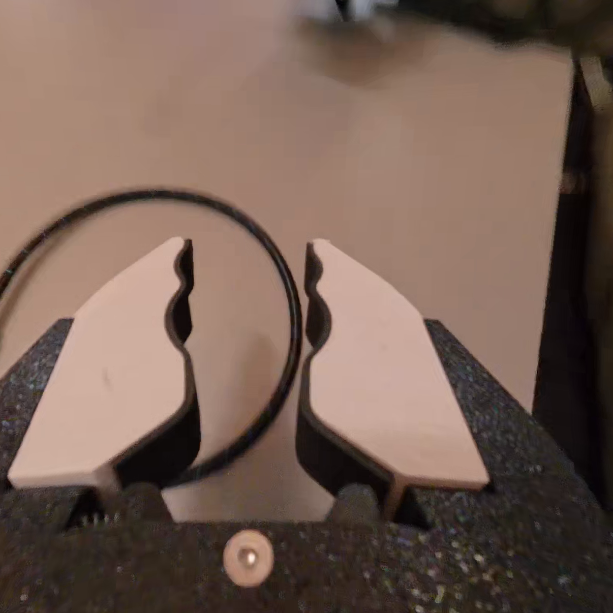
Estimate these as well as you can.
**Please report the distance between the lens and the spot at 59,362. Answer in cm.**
Seen from the camera, the spot at 59,362 lies at a depth of 7.5 centimetres.

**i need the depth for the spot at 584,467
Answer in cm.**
Measured from the camera, the spot at 584,467 is 26.9 centimetres away.

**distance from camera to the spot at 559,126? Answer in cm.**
In camera coordinates, the spot at 559,126 has a depth of 31.8 centimetres.

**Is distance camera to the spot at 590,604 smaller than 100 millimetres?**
yes

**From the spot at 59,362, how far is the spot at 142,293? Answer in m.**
In the real scene, the spot at 59,362 and the spot at 142,293 are separated by 0.025 metres, point to point.

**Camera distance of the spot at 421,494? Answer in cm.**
The spot at 421,494 has a depth from the camera of 6.5 centimetres.

